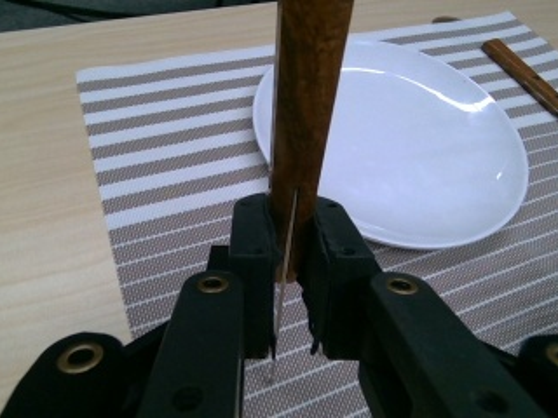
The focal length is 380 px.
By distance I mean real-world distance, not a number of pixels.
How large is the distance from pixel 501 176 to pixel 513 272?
70mm

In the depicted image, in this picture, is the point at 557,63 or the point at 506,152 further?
the point at 557,63

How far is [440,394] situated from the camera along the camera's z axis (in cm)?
5.0

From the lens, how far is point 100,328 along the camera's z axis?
0.19 meters

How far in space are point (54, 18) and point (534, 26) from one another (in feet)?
4.75

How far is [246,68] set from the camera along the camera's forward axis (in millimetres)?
318

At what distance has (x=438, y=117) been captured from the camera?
31.0 cm

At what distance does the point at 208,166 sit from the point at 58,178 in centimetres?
9.7

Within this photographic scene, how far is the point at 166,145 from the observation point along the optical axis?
0.855 feet

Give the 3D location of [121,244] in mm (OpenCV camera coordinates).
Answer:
(-93, 21, 216)

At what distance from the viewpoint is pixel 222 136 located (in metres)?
0.27

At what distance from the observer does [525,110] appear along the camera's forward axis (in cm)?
34.2

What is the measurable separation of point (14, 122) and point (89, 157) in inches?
2.52

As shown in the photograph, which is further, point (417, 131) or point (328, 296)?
point (417, 131)

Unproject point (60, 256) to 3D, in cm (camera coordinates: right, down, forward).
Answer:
(-12.5, 2.7, 20.7)

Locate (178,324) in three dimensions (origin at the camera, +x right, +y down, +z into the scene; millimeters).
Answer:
(-16, 19, 59)

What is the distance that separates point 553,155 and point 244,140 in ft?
0.81

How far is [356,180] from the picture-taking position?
0.26m

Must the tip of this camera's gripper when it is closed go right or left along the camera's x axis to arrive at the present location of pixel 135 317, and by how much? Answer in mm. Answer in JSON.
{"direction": "left", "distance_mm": 80}

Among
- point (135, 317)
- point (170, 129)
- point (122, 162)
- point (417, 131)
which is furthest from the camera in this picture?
point (417, 131)

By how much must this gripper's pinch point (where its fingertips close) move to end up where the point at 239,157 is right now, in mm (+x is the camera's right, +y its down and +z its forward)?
(-31, -43, 152)

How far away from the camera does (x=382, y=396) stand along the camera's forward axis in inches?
2.79

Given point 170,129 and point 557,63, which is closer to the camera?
point 170,129

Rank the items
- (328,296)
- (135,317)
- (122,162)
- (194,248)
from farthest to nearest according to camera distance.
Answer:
(122,162) > (194,248) > (135,317) > (328,296)

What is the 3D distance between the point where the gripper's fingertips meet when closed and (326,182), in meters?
0.15

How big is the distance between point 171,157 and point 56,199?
0.253 ft

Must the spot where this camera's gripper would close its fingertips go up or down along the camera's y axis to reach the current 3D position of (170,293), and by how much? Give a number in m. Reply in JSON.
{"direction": "down", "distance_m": 0.040}
